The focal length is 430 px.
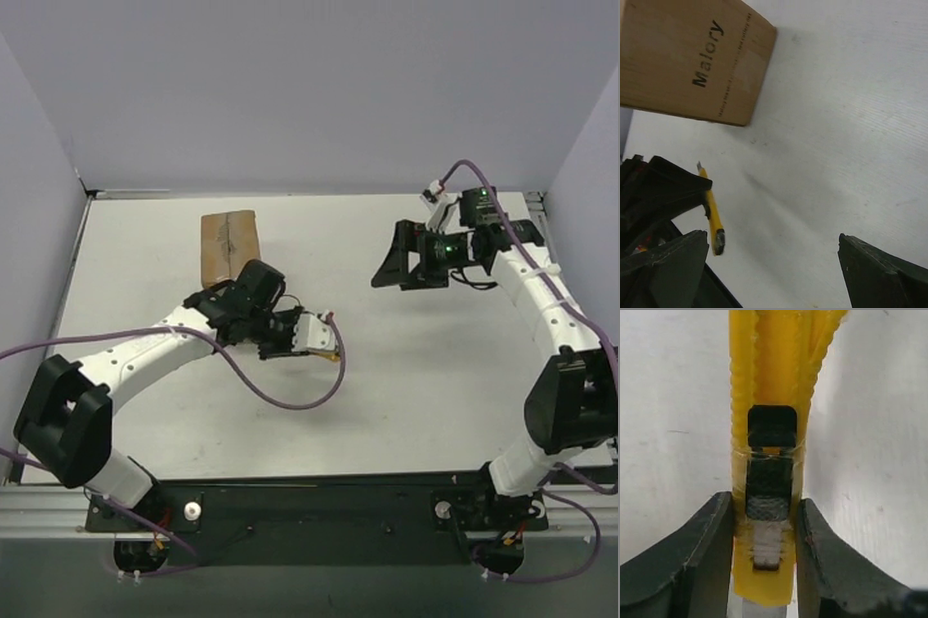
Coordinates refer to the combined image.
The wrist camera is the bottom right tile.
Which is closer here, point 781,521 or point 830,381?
point 781,521

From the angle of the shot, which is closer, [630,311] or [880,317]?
[880,317]

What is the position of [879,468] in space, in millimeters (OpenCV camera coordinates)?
(57, 3, 232)

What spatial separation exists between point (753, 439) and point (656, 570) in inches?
2.04

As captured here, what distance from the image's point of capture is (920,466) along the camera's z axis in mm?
225

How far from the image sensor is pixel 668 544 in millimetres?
99

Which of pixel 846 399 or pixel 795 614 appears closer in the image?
pixel 846 399

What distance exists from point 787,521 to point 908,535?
121 mm

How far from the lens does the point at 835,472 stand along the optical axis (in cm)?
23.9

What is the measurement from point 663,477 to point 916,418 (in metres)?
0.154

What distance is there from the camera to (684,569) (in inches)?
3.31

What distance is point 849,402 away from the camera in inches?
9.03

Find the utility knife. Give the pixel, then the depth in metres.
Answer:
[783, 355], 0.111 metres

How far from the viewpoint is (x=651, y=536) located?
28.1 centimetres

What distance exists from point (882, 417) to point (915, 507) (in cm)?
5.1

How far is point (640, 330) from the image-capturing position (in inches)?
10.03

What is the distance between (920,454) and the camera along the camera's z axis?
22.4cm

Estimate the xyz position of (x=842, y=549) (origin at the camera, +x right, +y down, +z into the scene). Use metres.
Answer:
(0.015, 0.019, 0.095)
